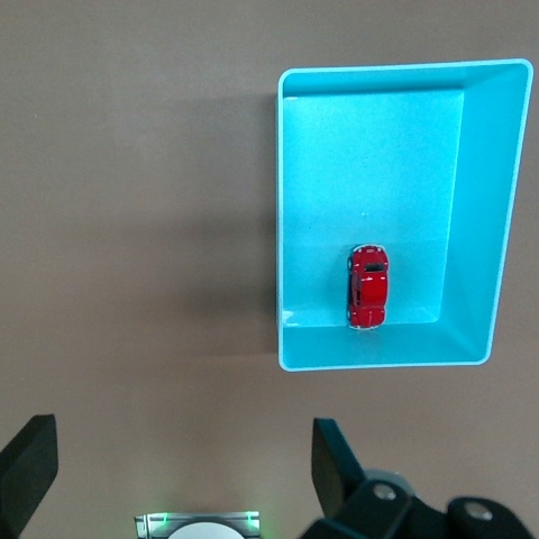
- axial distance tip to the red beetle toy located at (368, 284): 37.1 cm.
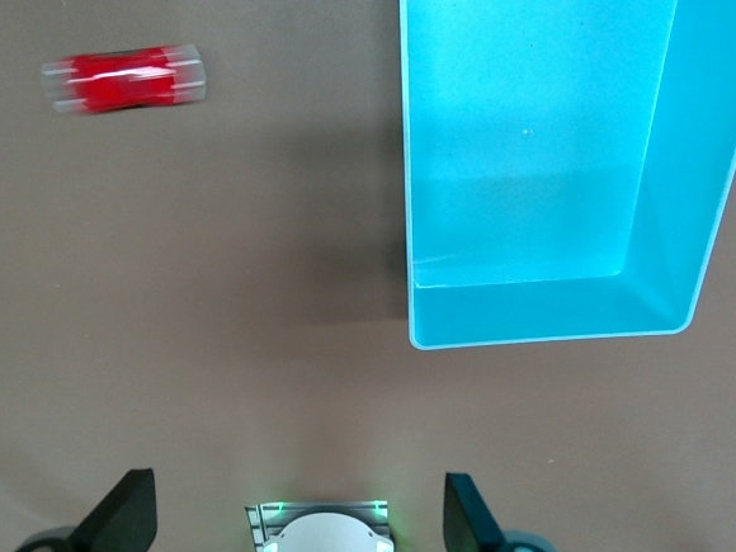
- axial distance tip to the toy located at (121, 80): 29.4 cm.
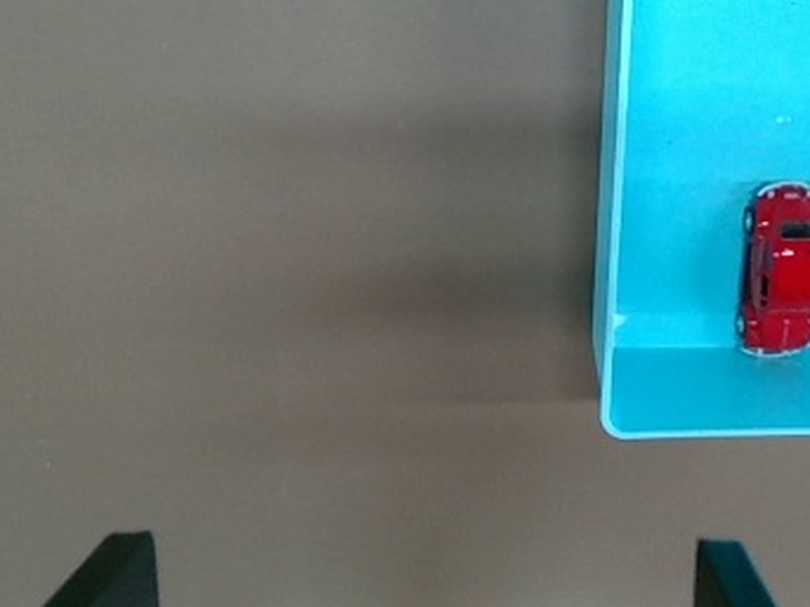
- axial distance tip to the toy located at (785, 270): 38.4 cm.
